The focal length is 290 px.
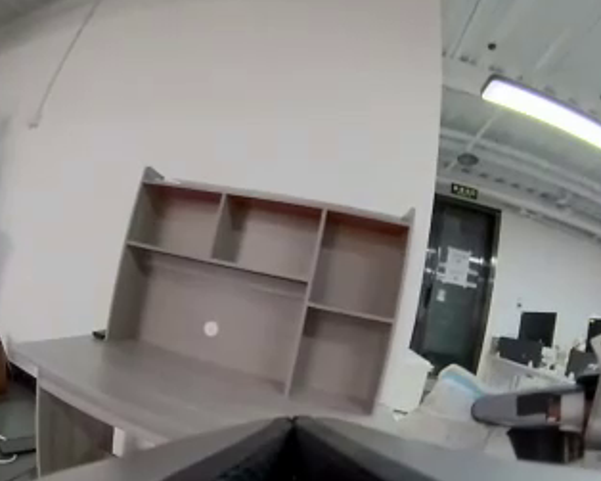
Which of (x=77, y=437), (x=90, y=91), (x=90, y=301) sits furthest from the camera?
(x=90, y=91)

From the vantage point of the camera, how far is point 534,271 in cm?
339.1

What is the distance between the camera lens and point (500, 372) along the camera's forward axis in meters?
3.12

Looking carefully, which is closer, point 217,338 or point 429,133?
point 217,338

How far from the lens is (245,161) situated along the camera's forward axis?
102.5 cm

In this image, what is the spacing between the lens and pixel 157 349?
0.86m

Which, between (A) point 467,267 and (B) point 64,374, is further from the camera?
(A) point 467,267

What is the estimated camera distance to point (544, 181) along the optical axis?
2705 millimetres

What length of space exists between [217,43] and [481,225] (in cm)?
381.5

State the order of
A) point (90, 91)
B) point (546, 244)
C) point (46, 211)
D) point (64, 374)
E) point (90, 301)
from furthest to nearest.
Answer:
point (546, 244)
point (90, 91)
point (46, 211)
point (90, 301)
point (64, 374)

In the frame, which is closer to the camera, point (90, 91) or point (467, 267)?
point (90, 91)

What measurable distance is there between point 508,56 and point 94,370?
2.84m

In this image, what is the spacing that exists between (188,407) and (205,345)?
37.6cm

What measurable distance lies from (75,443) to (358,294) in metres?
1.02

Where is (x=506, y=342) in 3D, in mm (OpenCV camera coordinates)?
(2390, 1096, 2815)

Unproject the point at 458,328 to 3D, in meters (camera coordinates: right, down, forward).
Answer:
(2.081, 1.102, 3.415)

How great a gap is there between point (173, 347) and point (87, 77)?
1423 mm

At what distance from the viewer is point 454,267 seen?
11.690 ft

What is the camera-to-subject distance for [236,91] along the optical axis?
1.09 metres

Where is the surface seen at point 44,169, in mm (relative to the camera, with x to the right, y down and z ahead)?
(-1215, -383, 1101)

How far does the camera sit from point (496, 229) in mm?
3552

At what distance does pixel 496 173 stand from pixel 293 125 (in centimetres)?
324.9

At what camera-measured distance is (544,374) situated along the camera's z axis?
205.0 cm
